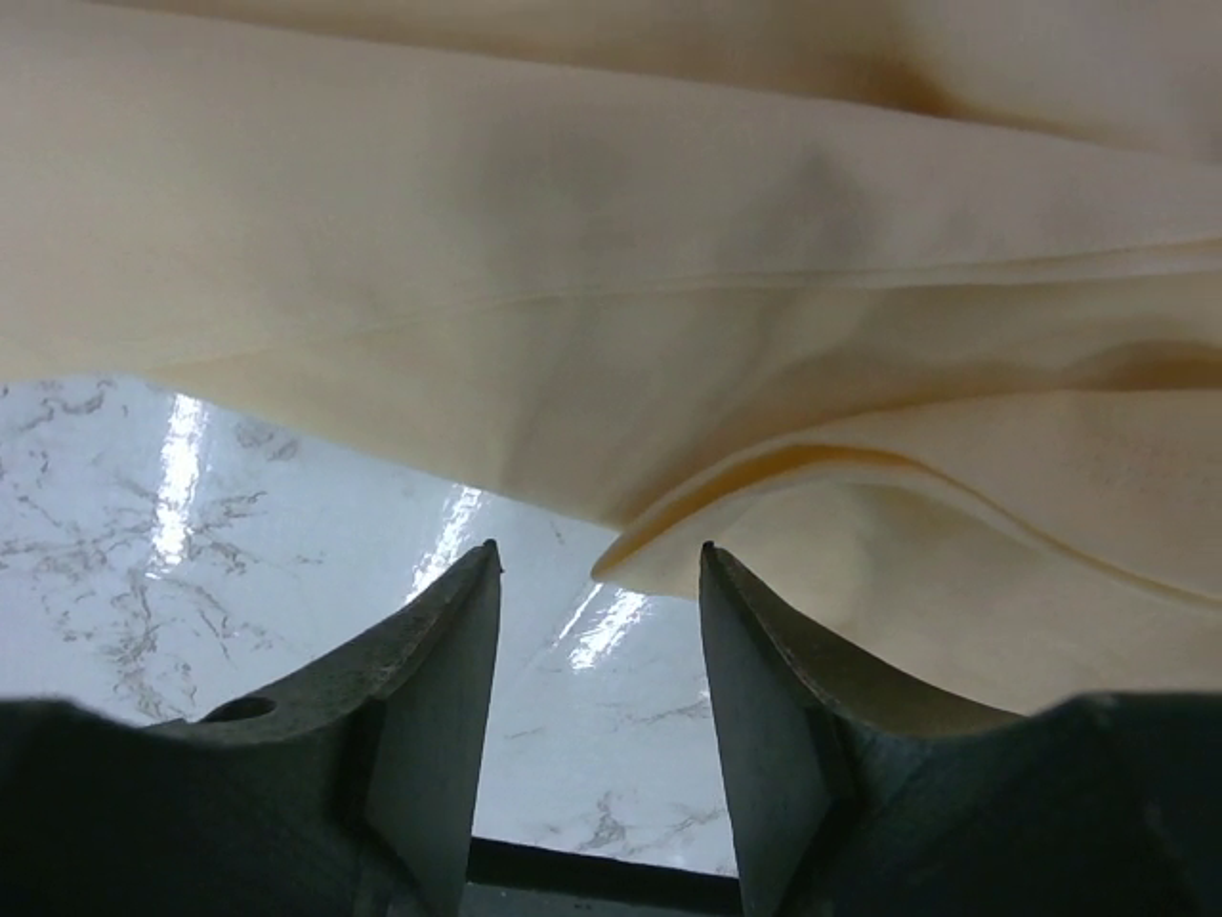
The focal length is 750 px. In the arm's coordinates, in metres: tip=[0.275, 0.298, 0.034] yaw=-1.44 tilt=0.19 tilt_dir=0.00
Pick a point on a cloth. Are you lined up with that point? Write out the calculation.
Cloth: pixel (867, 323)
Going straight down, the gripper lands at: (597, 559)
Error right in the picture ≈ 0.045 m
Error up in the picture ≈ 0.051 m
Picture right, in the arm's axes = (cos(yaw), sin(yaw)) = (cos(-1.44), sin(-1.44)) = (0.130, -0.991)
Picture up, in the arm's axes = (-sin(yaw), cos(yaw)) = (0.991, 0.130)
Move = error right × picture right + error up × picture up = 0.045 × (0.130, -0.991) + 0.051 × (0.991, 0.130) = (0.056, -0.038) m
New position = tip + move = (0.275, 0.298) + (0.056, -0.038) = (0.331, 0.260) m
Distance to move = √(0.056² + (-0.038)²) = 0.068 m
Lined up (within 0.02 m)? 0.068 ≥ 0.02, so no
